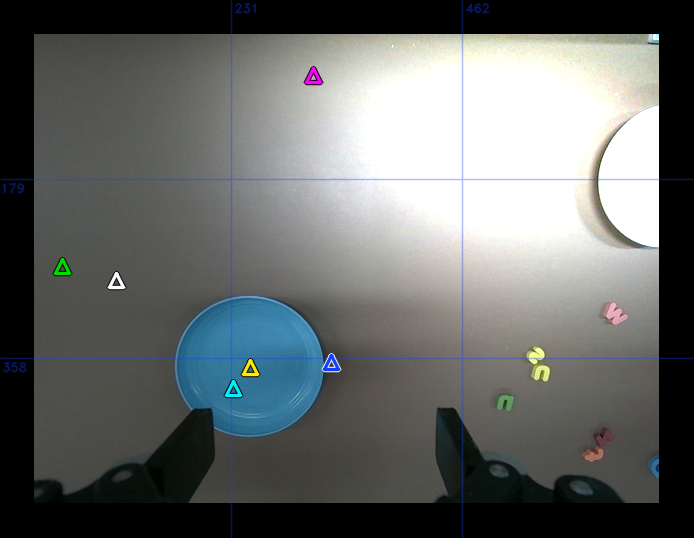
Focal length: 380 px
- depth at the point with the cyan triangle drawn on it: 53cm
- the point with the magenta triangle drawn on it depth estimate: 50cm
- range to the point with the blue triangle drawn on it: 55cm
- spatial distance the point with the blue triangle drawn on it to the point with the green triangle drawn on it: 39cm
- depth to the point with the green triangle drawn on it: 50cm
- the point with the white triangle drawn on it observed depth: 51cm
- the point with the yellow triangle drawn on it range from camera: 53cm
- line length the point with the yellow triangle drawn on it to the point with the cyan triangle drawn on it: 4cm
